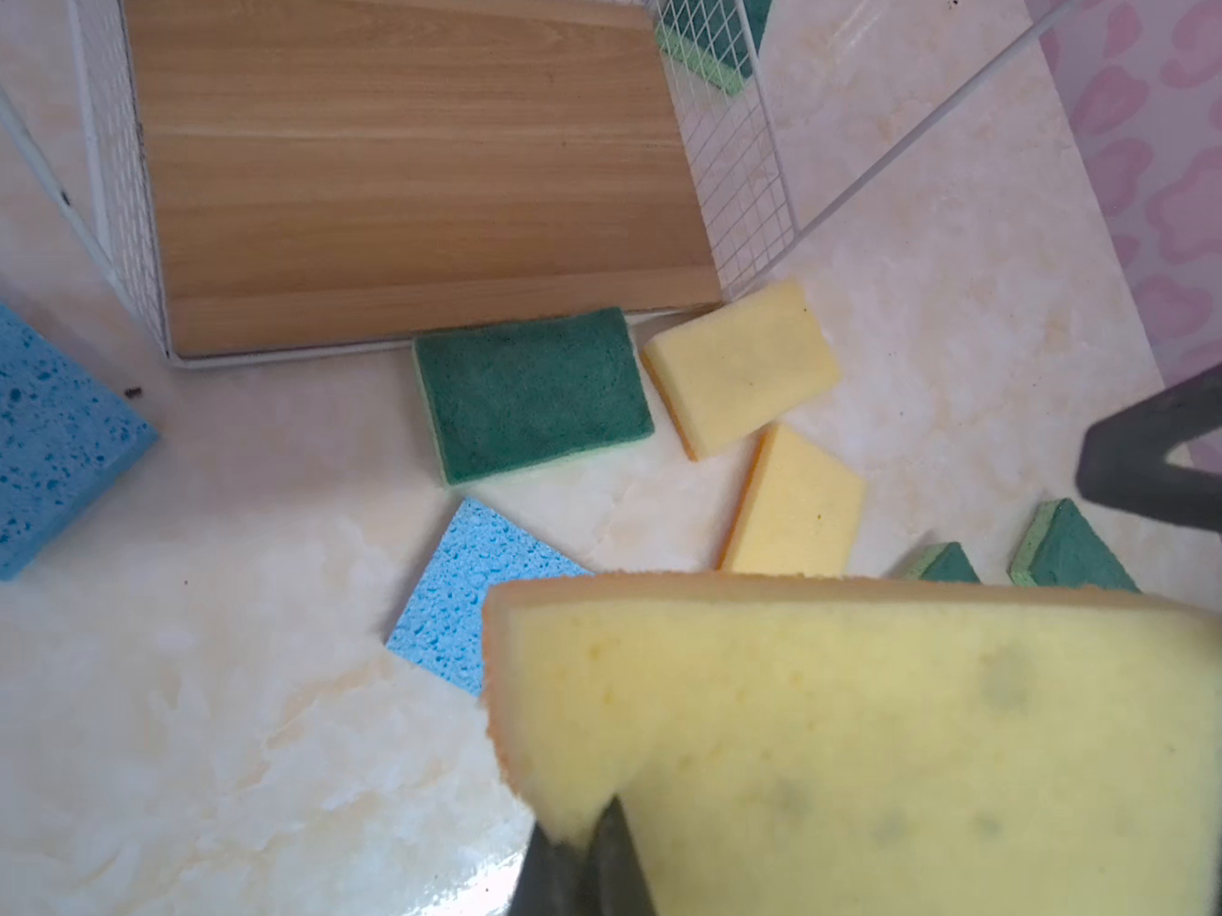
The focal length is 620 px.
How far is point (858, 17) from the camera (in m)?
0.490
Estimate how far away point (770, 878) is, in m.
0.088
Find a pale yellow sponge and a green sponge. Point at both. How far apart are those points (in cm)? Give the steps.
Pale yellow sponge: at (748, 360), depth ≈ 36.4 cm
Green sponge: at (534, 388), depth ≈ 31.1 cm
Offset in the image plane ≈ 12.4 cm
Depth offset = 36.4 - 31.1 = 5.3 cm
Straight-line distance = √(offset in the image plane² + depth offset²) = √(12.4² + 5.3²) = 13.5 cm
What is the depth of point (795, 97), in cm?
44.7
